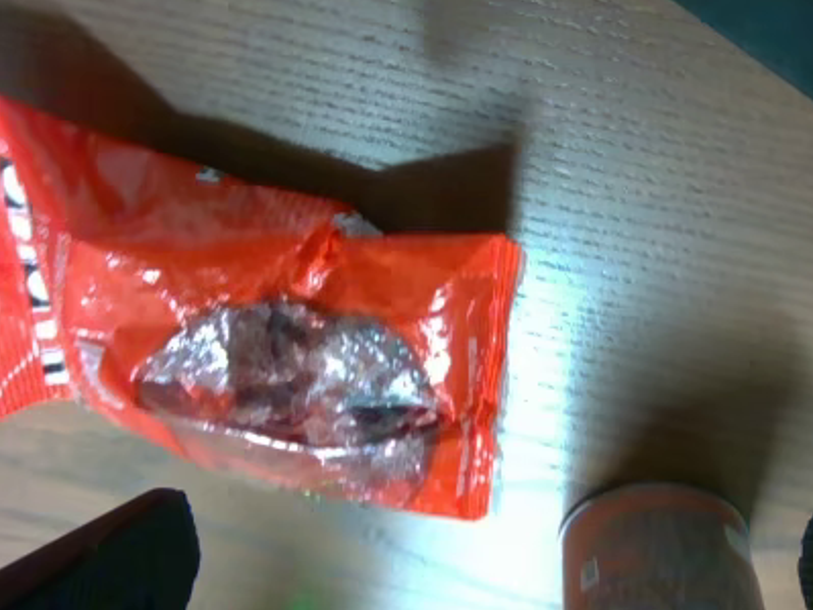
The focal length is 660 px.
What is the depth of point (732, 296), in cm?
18.7
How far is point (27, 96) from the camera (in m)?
0.167
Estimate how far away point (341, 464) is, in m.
0.187
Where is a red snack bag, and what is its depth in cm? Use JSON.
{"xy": [147, 288], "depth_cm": 15.2}
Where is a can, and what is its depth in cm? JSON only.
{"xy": [663, 588], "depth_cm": 19.3}
